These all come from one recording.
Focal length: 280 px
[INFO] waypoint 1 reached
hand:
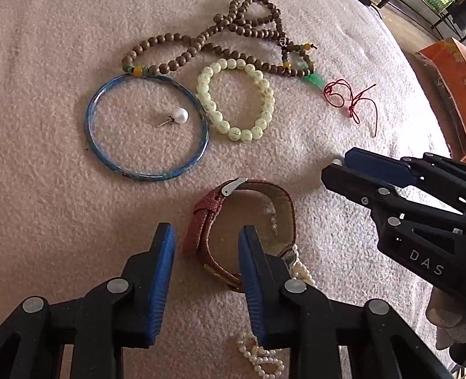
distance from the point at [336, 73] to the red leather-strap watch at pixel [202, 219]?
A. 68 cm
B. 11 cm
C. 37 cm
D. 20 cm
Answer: D. 20 cm
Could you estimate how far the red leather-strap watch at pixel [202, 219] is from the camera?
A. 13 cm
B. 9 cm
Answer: A. 13 cm
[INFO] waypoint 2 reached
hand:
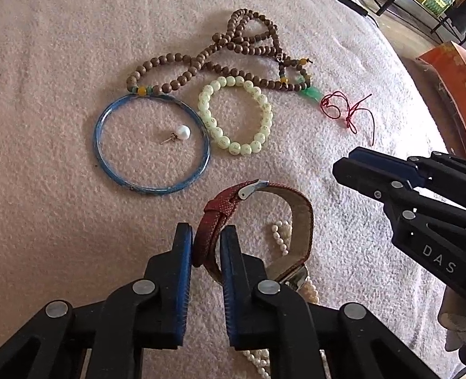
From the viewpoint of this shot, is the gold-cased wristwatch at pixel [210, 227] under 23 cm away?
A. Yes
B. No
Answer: A. Yes
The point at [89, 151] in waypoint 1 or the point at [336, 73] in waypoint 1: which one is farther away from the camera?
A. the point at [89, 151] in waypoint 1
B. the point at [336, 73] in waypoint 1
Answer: B. the point at [336, 73] in waypoint 1
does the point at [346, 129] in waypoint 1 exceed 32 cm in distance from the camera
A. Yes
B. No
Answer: B. No
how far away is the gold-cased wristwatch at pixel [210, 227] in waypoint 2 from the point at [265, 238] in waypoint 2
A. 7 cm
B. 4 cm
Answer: A. 7 cm
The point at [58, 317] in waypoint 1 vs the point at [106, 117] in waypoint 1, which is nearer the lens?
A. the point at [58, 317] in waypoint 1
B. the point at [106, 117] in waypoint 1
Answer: A. the point at [58, 317] in waypoint 1
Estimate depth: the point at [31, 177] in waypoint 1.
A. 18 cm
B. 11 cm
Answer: B. 11 cm
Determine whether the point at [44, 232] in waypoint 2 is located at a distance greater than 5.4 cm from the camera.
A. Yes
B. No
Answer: A. Yes
